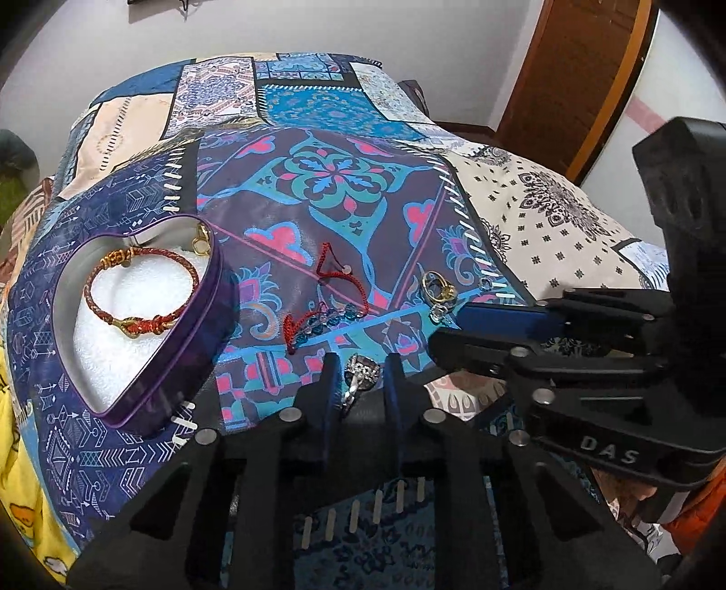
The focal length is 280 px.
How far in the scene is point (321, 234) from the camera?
0.151 meters

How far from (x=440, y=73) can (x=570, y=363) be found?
71.75 inches

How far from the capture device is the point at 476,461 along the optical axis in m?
0.056

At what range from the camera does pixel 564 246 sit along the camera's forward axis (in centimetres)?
16.7

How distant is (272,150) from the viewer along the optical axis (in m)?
0.173

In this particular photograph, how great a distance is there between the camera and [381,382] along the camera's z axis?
122 mm

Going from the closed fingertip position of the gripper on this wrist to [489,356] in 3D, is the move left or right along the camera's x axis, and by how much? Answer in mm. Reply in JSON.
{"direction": "right", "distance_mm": 50}

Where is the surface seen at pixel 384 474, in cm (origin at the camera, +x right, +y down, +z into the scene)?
(0.8, 7.3, 9.5)

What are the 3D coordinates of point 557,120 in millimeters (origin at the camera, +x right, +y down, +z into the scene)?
(1221, -1086, 1189)

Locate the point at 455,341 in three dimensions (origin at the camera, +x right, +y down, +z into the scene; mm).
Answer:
(41, 22, 118)

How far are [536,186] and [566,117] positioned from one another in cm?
172.4

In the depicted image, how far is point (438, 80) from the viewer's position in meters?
1.291

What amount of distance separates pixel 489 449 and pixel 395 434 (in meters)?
0.028

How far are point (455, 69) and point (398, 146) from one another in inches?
66.09

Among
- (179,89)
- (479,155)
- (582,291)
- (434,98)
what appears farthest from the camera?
(434,98)

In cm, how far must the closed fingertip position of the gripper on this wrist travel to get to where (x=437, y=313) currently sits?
5.2

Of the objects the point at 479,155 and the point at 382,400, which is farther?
the point at 479,155

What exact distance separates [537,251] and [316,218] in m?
0.158

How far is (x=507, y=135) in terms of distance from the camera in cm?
161.1

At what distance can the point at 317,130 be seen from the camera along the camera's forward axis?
217 mm

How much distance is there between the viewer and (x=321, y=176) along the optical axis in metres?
0.167

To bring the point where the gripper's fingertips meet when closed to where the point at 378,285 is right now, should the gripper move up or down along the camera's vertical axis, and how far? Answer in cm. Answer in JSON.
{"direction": "up", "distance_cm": 3.9}

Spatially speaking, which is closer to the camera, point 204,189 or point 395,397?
point 395,397

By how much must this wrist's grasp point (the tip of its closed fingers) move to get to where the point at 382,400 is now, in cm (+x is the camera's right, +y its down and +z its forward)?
(0.8, 1.3, -1.4)

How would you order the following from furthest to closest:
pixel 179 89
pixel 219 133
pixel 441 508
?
pixel 179 89
pixel 219 133
pixel 441 508

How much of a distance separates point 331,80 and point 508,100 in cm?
175.1

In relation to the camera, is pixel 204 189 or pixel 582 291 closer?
pixel 582 291
